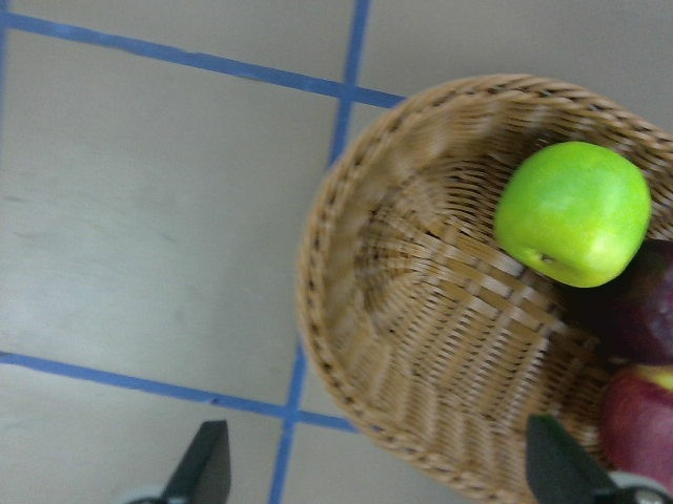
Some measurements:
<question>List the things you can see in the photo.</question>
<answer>wicker basket, green apple, dark purple and red fruit-like objects, tiled surface, gripper fingers</answer>
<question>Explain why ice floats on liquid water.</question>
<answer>Ice floats because water expands as it freezes, making ice less dense than liquid water.</answer>
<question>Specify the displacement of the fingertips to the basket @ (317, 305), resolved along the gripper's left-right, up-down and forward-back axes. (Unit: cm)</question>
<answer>2.5 cm left; 1.4 cm up; 12.0 cm forward.</answer>
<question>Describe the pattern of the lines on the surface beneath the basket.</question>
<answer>a blue grid</answer>
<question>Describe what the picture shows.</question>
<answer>A wicker basket holding a green apple and darker red and purple fruit-like objects sits on a pale surface with blue grid lines, with dark gripper fingers at the bottom edge.</answer>
